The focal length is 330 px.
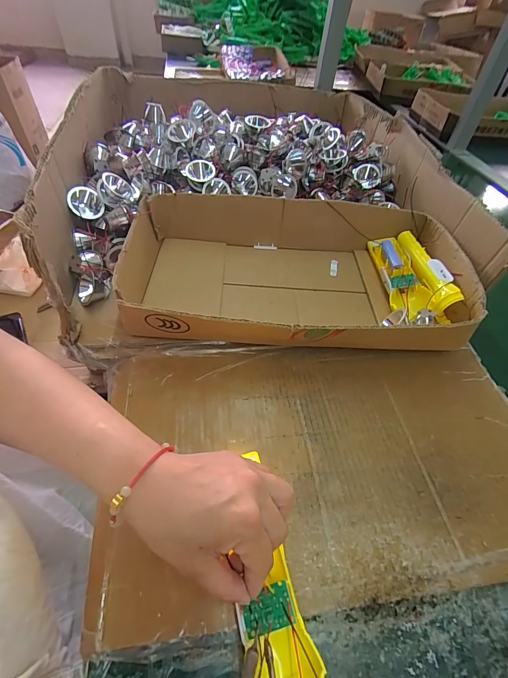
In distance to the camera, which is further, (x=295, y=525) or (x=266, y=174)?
(x=266, y=174)

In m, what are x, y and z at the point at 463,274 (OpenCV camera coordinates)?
(0.244, -0.075, 0.386)

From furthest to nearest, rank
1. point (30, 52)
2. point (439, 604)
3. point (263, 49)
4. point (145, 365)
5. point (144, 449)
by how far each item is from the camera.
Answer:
point (30, 52) > point (263, 49) > point (145, 365) > point (439, 604) > point (144, 449)

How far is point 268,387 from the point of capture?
0.369 metres

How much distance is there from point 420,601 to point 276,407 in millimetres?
193

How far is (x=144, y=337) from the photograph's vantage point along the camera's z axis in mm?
383

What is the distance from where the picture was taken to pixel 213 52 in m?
0.991

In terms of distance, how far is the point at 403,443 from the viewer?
0.331 m

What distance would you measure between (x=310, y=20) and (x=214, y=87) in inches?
26.53

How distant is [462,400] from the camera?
0.361 m

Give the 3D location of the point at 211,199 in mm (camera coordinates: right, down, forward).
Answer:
(-60, -196, 467)

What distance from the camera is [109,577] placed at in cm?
25.6

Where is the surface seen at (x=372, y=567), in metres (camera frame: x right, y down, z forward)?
(0.094, 0.182, 0.264)

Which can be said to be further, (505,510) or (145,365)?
(145,365)

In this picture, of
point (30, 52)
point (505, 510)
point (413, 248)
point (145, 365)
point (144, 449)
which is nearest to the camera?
point (144, 449)

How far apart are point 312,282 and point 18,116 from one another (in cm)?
145.5

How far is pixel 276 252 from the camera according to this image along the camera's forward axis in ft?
1.642

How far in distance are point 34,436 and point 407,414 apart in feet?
1.098

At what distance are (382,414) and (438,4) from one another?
2116mm

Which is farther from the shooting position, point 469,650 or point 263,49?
point 263,49

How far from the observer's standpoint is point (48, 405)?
225mm

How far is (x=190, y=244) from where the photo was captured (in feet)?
1.622

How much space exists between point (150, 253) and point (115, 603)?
378mm
